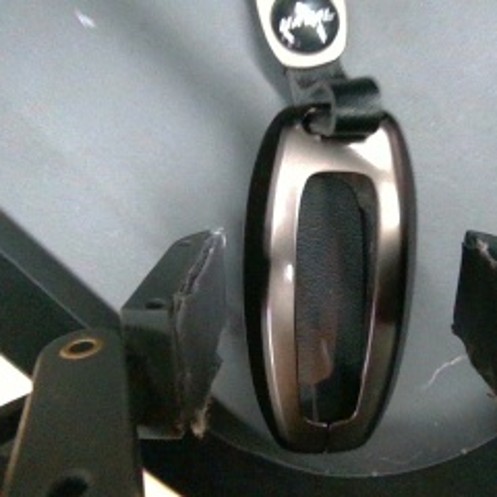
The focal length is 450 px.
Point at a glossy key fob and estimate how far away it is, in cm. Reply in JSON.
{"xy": [330, 210], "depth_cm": 10.5}
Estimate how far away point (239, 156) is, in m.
0.118
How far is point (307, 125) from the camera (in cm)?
9.9
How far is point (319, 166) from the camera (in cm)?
10.0
